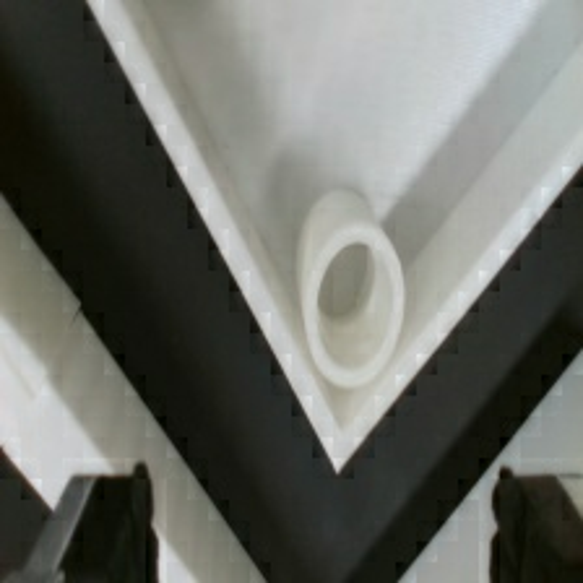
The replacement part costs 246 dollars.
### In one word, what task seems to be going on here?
Assembly

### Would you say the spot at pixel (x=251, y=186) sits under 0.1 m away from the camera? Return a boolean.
False

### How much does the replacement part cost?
246 dollars

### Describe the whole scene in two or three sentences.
A white, shallow piece with raised edges comes to a pointed corner on a black surface, and a short, hollow white cylinder stands inside that corner. Pale surfaces show beyond the black area. Dark gripper fingers are visible at the lower left and lower right.

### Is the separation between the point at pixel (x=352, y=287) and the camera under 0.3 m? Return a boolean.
True

